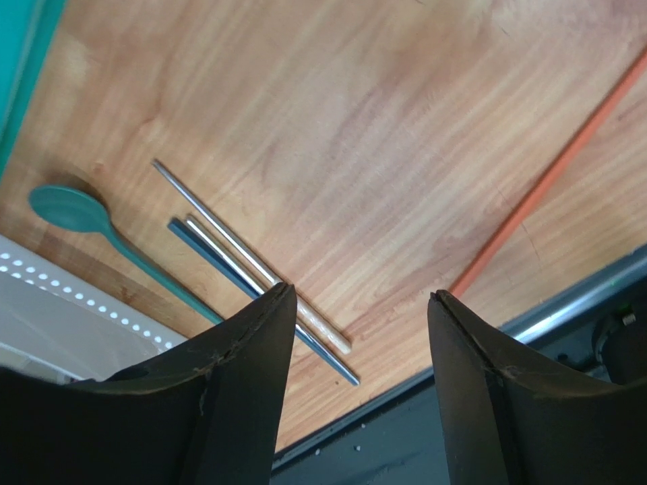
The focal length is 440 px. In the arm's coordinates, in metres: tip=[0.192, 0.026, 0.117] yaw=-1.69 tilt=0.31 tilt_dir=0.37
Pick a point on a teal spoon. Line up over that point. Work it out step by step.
Teal spoon: pixel (79, 210)
Going straight down, the gripper lands at: (392, 160)
Error right in the image ~ -0.200 m
Error up in the image ~ -0.040 m
Image right, in the arm's axes = (cos(yaw), sin(yaw)) = (cos(-1.69), sin(-1.69)) = (-0.119, -0.993)
Image up, in the arm's axes = (-sin(yaw), cos(yaw)) = (0.993, -0.119)
Move = error right * image right + error up * image up = -0.200 * (-0.119, -0.993) + (-0.040) * (0.993, -0.119) = (-0.016, 0.203) m
Target = tip + move = (0.192, 0.026) + (-0.016, 0.203) = (0.176, 0.229) m
Length of the move = sqrt((-0.016)**2 + 0.203**2) = 0.204 m
Already lined up (within 0.02 m)? 0.204 >= 0.02, so no
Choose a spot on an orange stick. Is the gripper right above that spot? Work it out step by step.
Orange stick: pixel (559, 162)
Going straight down, the gripper lands at: (392, 160)
Error right in the image ~ 0.085 m
Error up in the image ~ 0.005 m
Image right, in the arm's axes = (cos(yaw), sin(yaw)) = (cos(-1.69), sin(-1.69)) = (-0.119, -0.993)
Image up, in the arm's axes = (-sin(yaw), cos(yaw)) = (0.993, -0.119)
Move = error right * image right + error up * image up = 0.085 * (-0.119, -0.993) + 0.005 * (0.993, -0.119) = (-0.005, -0.085) m
Target = tip + move = (0.192, 0.026) + (-0.005, -0.085) = (0.187, -0.059) m
Length of the move = sqrt((-0.005)**2 + (-0.085)**2) = 0.085 m
Lined up (within 0.02 m)? 0.085 >= 0.02, so no
